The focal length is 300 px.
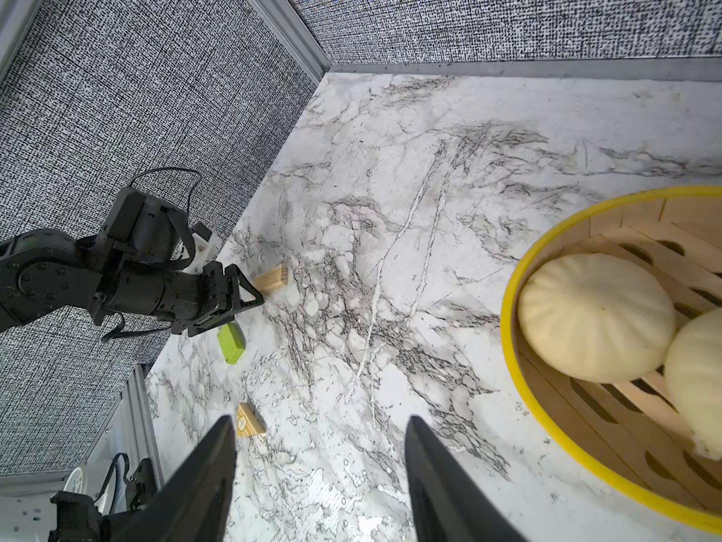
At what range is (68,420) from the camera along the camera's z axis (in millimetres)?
583

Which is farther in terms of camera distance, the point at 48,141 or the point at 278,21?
the point at 278,21

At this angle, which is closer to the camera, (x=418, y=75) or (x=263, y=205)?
(x=418, y=75)

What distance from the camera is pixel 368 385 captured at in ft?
1.080

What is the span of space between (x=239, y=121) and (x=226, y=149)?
2.31 inches

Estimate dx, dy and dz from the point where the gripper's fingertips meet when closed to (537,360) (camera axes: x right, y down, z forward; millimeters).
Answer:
(134, 11, 136)

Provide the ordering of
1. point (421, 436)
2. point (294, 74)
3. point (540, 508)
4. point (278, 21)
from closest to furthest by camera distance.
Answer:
point (421, 436) → point (540, 508) → point (278, 21) → point (294, 74)

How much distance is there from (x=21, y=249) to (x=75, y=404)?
0.553 meters

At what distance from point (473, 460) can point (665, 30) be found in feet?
1.228

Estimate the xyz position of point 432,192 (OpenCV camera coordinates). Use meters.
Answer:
(0.079, -0.087, 0.364)

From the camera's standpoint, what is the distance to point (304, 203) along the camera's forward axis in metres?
0.486

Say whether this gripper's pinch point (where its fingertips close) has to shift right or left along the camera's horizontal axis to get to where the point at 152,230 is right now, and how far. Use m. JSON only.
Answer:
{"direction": "left", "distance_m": 0.204}

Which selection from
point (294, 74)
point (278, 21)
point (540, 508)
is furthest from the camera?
point (294, 74)

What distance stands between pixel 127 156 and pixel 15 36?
182 millimetres

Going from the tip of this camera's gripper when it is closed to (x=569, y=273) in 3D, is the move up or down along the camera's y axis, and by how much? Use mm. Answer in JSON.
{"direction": "up", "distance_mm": 46}

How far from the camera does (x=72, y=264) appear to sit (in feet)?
0.814

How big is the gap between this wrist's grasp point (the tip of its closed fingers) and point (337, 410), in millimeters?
263

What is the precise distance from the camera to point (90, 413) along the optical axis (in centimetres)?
60.8

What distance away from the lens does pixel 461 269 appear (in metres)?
0.317

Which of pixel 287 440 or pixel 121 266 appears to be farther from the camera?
pixel 287 440

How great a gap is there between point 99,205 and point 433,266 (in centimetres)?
56.5

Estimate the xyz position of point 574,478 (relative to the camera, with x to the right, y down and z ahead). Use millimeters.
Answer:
(141, 131, 232)

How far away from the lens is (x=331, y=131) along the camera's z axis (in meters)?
0.507

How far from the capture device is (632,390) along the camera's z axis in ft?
0.693

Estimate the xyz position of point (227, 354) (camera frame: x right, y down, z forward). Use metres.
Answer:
(-0.209, 0.120, 0.449)

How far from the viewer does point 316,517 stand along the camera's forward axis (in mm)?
314

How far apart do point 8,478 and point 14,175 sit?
0.595 metres
